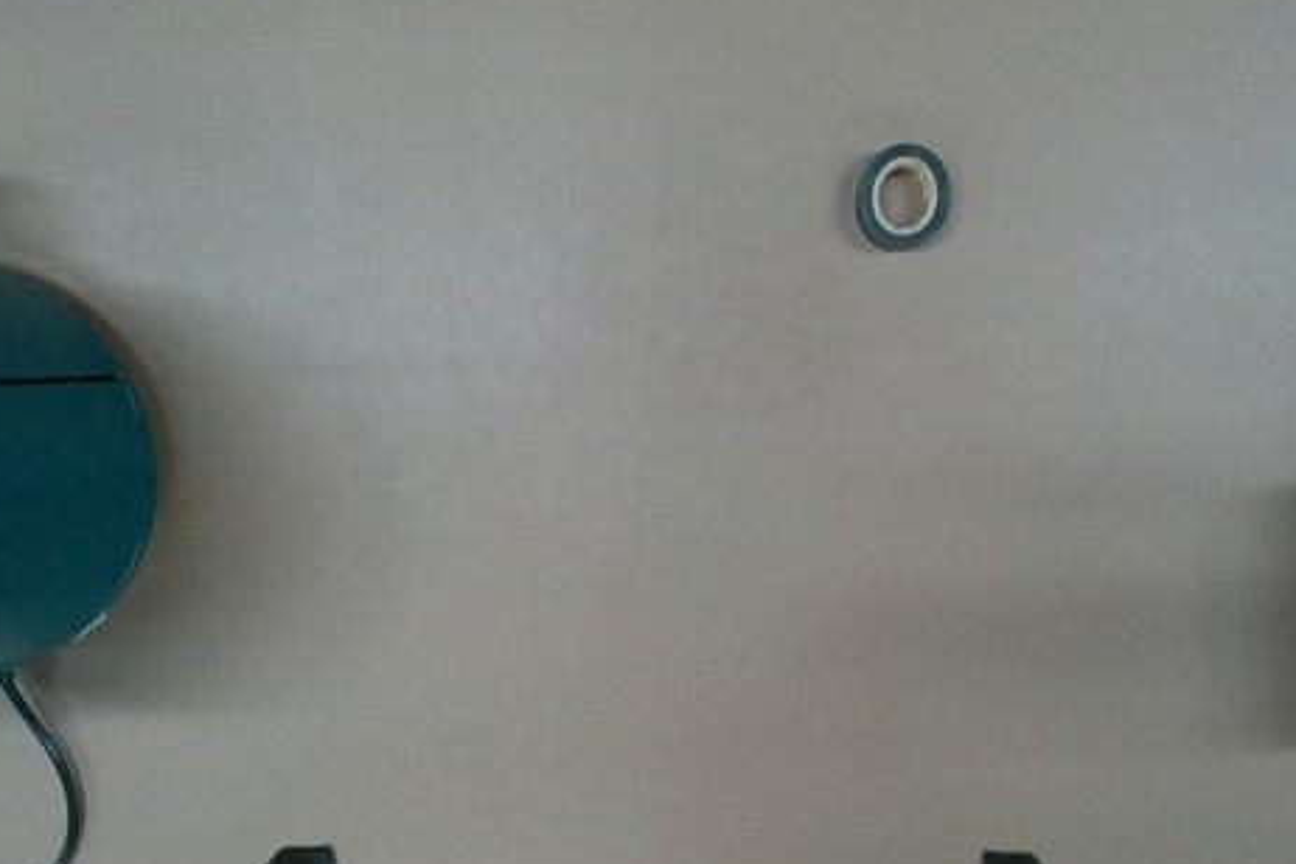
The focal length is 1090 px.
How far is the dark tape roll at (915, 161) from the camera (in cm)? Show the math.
Real size ≈ 5.6 cm
Edges: (903, 144), (903, 248)
Apparent size = 248 - 144 = 104 px
Depth = focal length * real size / apparent size = 1090 * 5.6 / 104 = 58.7 cm
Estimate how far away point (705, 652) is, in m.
0.63
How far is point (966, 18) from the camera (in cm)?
59.4
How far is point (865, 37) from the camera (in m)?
0.59
